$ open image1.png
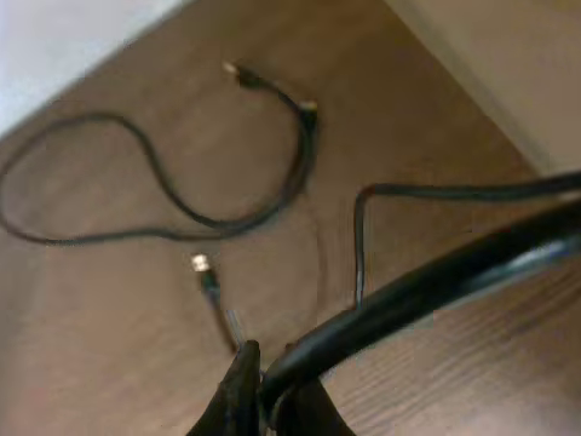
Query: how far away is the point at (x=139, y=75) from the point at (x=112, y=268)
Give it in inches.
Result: 7.5 inches
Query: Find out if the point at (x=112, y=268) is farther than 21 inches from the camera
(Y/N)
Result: N
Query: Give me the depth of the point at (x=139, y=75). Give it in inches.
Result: 15.1 inches
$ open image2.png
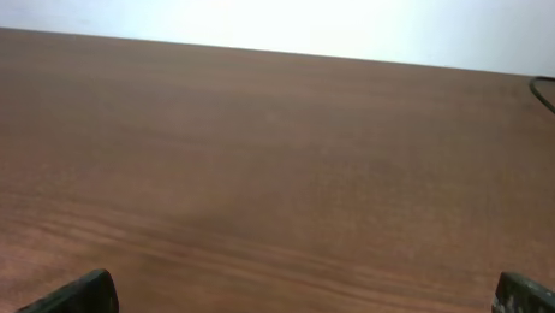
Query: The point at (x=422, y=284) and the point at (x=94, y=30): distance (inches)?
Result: 27.0 inches
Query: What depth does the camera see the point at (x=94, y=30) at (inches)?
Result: 27.9 inches
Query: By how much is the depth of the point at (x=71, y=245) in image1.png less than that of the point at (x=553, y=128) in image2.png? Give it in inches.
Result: 2.8 inches
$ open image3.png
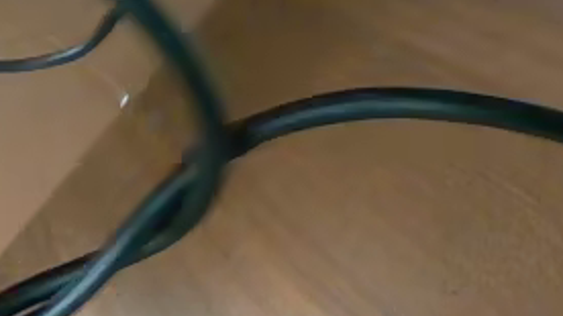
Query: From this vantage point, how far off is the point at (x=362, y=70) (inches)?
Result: 30.1 inches
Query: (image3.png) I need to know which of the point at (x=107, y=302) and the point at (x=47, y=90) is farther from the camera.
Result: The point at (x=47, y=90)
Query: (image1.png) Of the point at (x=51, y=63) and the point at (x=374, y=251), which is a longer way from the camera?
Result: The point at (x=51, y=63)
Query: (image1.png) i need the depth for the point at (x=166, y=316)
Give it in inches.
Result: 13.1 inches
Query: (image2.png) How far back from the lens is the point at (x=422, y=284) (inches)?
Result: 10.9 inches
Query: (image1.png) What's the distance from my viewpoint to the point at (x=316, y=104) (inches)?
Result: 13.6 inches
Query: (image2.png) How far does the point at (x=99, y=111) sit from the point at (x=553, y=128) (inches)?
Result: 21.5 inches
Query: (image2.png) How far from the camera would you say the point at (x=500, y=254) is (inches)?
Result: 11.6 inches
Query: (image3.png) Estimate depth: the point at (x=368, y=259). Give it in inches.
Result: 24.4 inches
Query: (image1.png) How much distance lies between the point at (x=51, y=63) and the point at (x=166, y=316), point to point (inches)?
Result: 10.4 inches
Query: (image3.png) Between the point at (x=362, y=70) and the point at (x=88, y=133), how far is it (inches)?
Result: 18.8 inches
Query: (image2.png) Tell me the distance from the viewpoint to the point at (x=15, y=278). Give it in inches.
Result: 11.8 inches
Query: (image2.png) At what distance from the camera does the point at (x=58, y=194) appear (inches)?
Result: 14.6 inches
